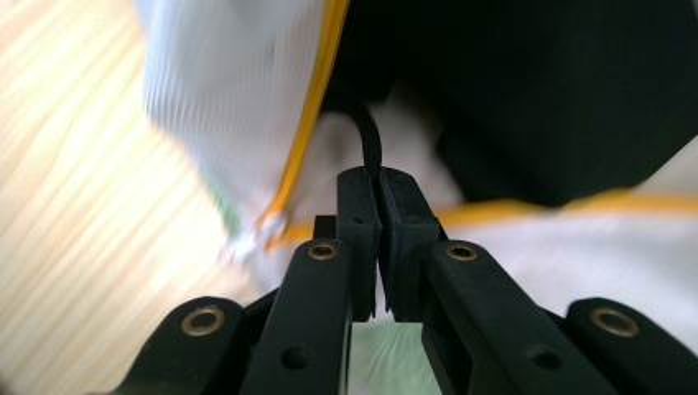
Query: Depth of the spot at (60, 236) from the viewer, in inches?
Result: around 5.6 in
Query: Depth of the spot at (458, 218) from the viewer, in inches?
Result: around 4.9 in
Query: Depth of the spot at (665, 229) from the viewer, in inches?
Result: around 4.9 in
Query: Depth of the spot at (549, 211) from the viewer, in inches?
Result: around 5.0 in
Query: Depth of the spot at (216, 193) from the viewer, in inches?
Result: around 5.6 in
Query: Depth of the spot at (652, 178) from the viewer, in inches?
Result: around 5.2 in
